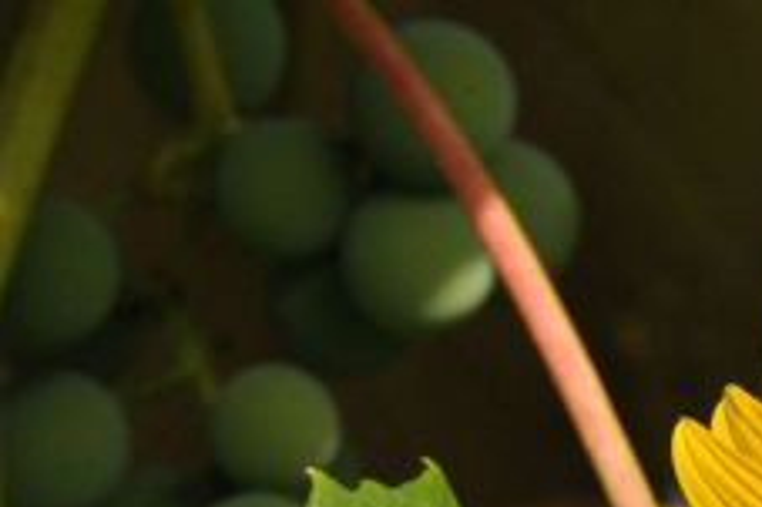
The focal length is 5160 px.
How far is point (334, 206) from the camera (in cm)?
55.3
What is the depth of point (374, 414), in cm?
60.8
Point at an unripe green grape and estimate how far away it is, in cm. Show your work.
Pixel: (454, 85)
Endpoints: (367, 152), (498, 52)
Apparent size = sqrt((498 - 367)**2 + (152 - 52)**2) = 165 px
Actual size ~ 1.8 cm
Depth = focal length * actual size / apparent size = 5160 * 1.8 / 165 = 56.3 cm
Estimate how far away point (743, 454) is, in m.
0.461
